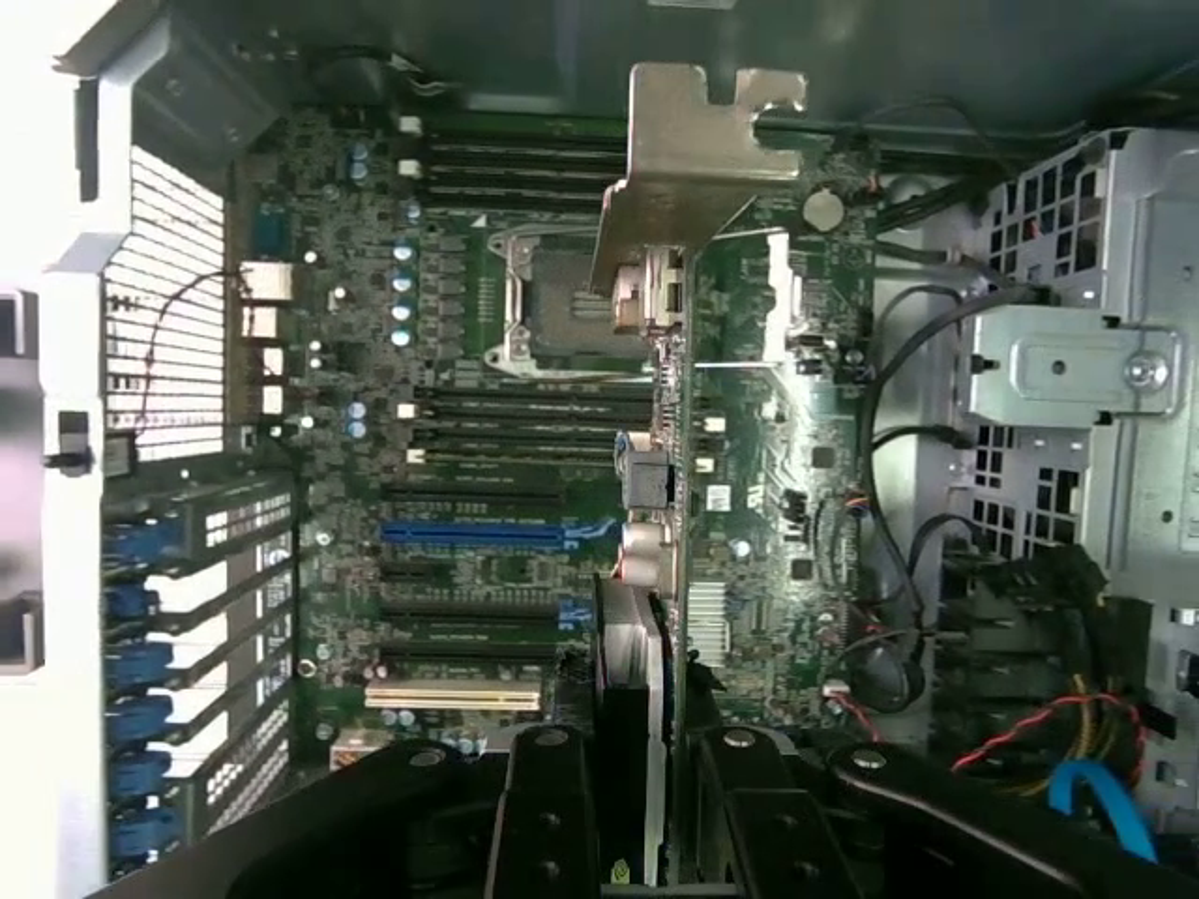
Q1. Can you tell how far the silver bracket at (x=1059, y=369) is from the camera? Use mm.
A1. Looks like 296 millimetres.

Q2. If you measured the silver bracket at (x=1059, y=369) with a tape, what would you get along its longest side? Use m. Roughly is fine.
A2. I make the silver bracket at (x=1059, y=369) about 0.08 metres.

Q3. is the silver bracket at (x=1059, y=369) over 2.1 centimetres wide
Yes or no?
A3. yes

